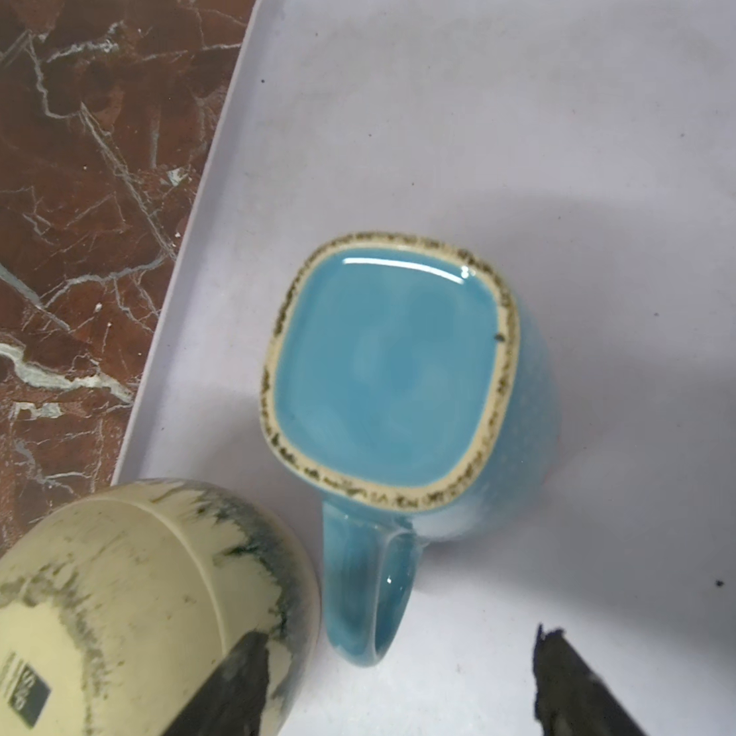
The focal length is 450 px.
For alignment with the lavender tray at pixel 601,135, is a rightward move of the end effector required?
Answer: Yes.
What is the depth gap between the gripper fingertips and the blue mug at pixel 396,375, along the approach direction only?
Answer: 1.8 cm.
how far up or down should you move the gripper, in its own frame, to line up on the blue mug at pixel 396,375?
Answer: 5.2 cm up.
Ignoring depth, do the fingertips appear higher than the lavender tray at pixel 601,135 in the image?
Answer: No.
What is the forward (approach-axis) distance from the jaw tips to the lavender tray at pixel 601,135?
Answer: 15.1 cm.
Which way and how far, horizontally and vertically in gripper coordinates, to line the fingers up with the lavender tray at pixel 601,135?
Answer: 8.9 cm to the right / 9.5 cm up.
